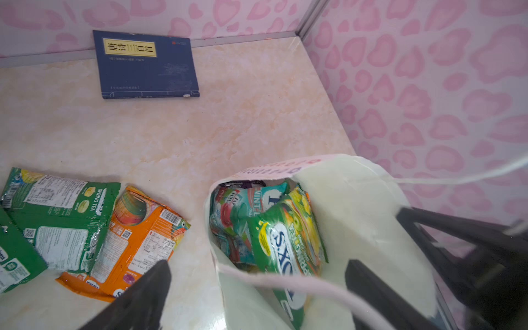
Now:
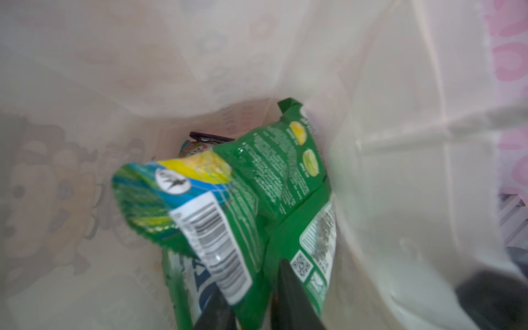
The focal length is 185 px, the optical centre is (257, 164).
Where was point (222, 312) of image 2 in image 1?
on the gripper
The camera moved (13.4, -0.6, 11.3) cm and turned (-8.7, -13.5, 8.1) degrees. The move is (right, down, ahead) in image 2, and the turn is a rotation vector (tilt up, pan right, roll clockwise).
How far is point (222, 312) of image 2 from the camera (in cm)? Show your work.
Match in image 1: it moves with the camera, so can't triangulate
Estimated depth ≈ 6.3 cm
